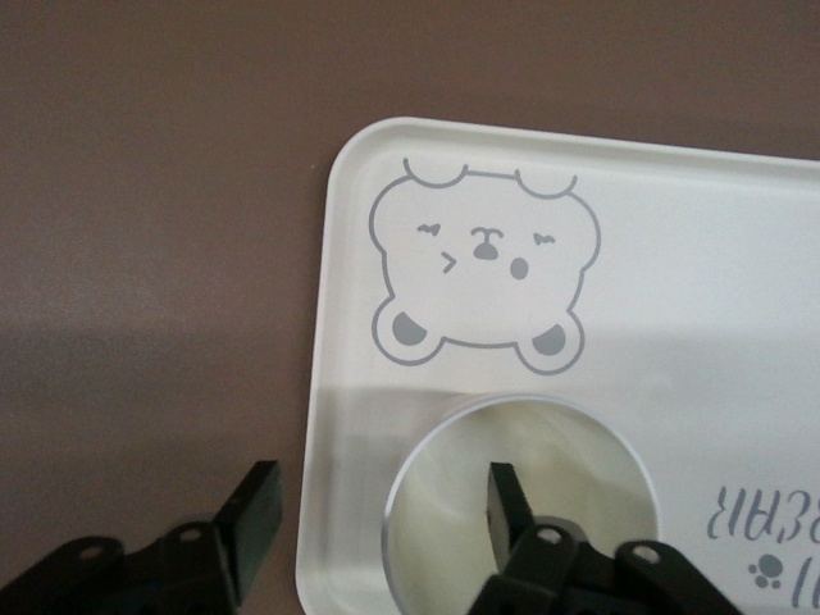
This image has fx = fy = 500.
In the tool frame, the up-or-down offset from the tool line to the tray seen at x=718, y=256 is 0.082 metres up.
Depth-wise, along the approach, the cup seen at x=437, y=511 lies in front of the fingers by 0.040 metres.
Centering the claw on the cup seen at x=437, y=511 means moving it 0.020 metres right and 0.024 metres down.
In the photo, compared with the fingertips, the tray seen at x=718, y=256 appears higher.
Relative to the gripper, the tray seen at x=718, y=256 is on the right.
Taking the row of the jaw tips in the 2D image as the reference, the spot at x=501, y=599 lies below it.
